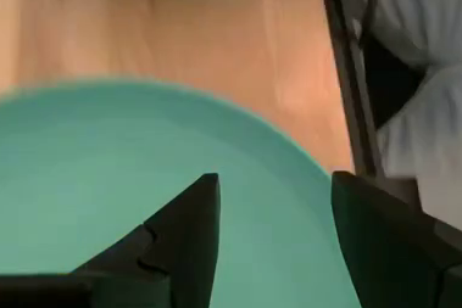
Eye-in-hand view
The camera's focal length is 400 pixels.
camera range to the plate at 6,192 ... 0.174 meters.
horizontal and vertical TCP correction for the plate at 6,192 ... Left by 0.112 meters; down by 0.036 meters.
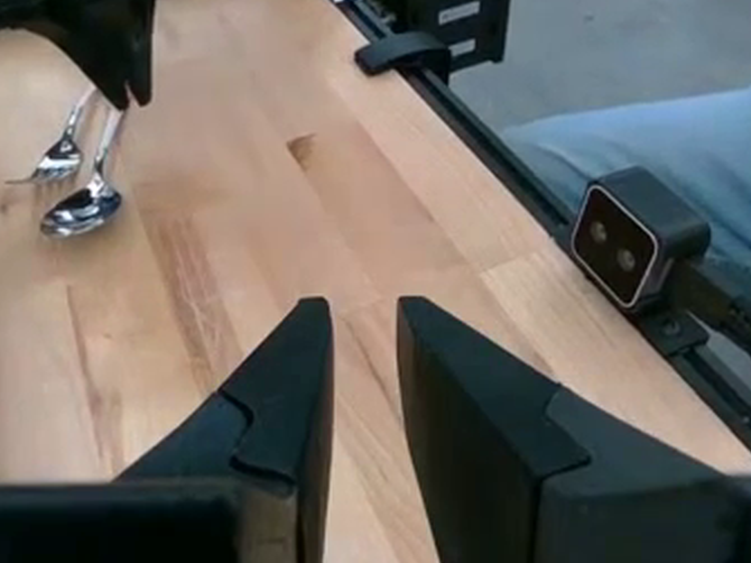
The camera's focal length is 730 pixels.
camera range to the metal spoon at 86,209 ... 0.390 meters.
